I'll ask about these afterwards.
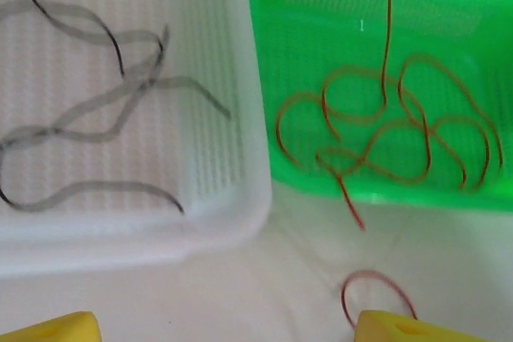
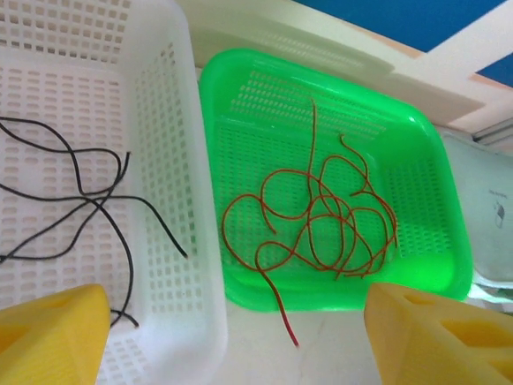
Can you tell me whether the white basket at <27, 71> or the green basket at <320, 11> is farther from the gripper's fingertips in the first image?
The green basket
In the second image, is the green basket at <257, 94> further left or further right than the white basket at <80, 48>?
Right
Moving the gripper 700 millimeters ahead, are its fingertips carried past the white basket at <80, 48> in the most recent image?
Yes
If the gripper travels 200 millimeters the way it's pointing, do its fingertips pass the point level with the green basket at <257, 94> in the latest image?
No
